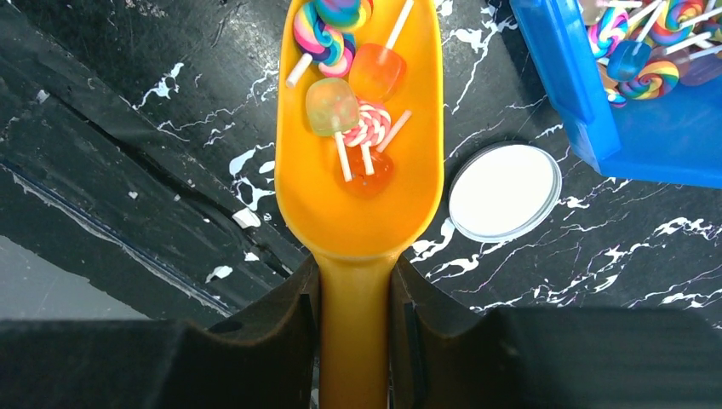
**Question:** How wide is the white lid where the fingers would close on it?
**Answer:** Close to 8.5 cm.

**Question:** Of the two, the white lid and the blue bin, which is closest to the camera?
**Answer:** The blue bin, I think.

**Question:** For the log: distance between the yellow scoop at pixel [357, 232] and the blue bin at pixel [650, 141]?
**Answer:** Around 18.7 cm, point to point.

